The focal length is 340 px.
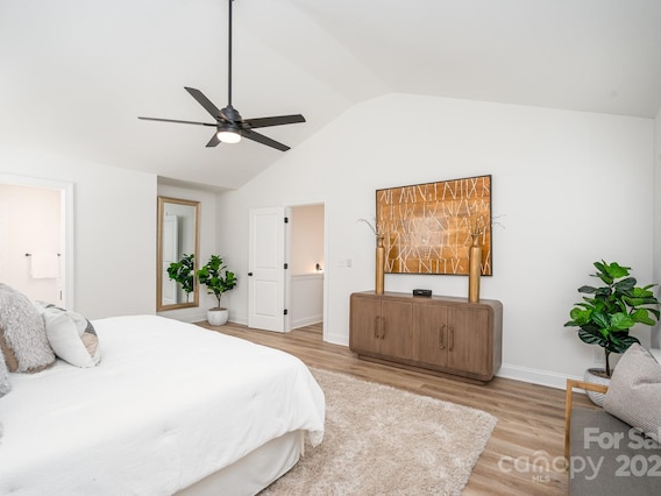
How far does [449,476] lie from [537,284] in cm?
226

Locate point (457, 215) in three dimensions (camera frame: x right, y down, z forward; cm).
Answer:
(141, -35, 380)

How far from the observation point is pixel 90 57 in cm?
295

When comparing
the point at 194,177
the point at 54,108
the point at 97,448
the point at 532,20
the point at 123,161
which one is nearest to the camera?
the point at 97,448

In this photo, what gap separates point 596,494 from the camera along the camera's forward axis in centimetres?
116

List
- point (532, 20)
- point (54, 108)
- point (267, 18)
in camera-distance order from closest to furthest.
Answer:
point (532, 20)
point (267, 18)
point (54, 108)

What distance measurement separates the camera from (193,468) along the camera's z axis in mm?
1351

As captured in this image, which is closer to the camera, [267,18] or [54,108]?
[267,18]

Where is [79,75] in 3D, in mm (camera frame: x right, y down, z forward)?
(-2244, -1547, 3097)

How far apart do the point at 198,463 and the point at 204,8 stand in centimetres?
317

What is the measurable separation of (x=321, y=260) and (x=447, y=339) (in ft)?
12.8

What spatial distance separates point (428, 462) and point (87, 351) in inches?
78.1

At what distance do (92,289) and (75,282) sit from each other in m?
0.24

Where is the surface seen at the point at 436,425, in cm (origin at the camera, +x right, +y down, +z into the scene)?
(76, 126, 244)

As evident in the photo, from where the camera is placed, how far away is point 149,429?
126 centimetres

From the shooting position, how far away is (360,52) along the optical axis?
3.25 metres

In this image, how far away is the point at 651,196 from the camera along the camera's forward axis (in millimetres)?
2937

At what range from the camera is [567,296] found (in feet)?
10.8

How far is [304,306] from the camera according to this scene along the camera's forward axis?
19.9 feet

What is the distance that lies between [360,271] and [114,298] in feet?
11.0

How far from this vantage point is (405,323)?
3.70m

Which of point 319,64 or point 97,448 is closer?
point 97,448

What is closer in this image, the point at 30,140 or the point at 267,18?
the point at 267,18
